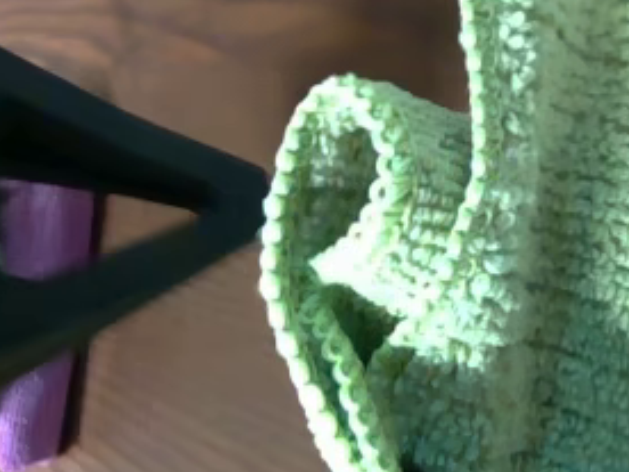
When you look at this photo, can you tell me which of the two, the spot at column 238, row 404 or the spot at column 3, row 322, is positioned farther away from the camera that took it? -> the spot at column 238, row 404
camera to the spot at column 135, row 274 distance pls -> 147 mm
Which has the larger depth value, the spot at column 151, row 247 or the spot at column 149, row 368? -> the spot at column 149, row 368
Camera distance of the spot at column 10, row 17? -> 409 mm
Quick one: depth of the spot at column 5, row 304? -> 130 mm
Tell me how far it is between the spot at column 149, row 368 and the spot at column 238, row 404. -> 53 mm
